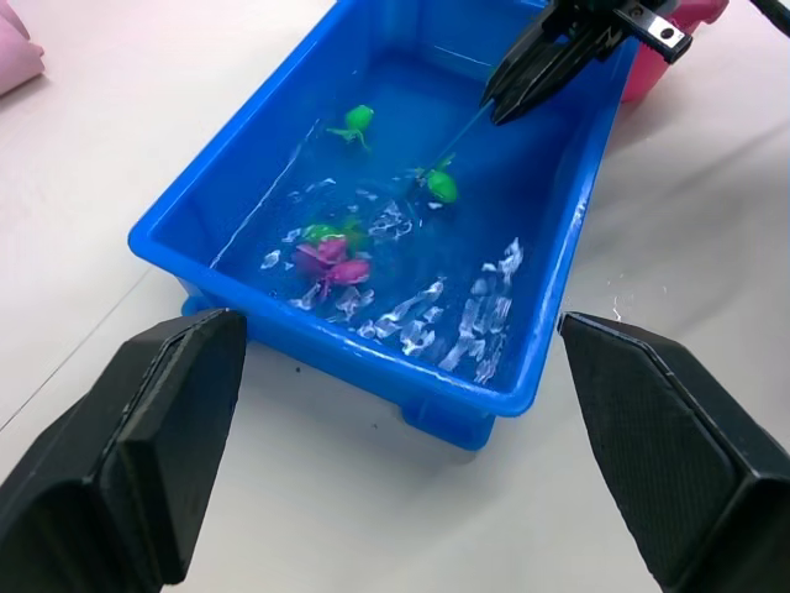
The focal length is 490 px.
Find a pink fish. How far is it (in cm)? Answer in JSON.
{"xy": [352, 272], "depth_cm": 26.3}
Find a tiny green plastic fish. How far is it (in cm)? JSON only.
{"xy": [358, 117], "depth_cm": 32.0}
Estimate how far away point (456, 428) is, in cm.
22.9
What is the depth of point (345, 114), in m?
0.328
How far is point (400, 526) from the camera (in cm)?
22.9
